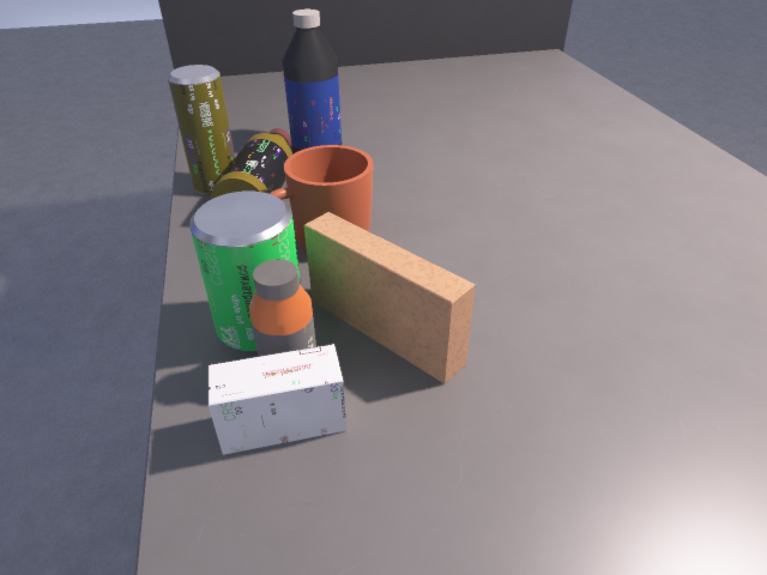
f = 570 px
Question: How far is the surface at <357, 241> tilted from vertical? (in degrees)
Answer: 90

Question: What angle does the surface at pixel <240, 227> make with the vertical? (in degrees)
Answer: 90

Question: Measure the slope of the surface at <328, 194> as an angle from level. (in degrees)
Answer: 88

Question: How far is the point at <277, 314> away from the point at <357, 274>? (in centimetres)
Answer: 8.1

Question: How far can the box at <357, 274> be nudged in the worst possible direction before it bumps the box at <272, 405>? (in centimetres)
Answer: 6.0

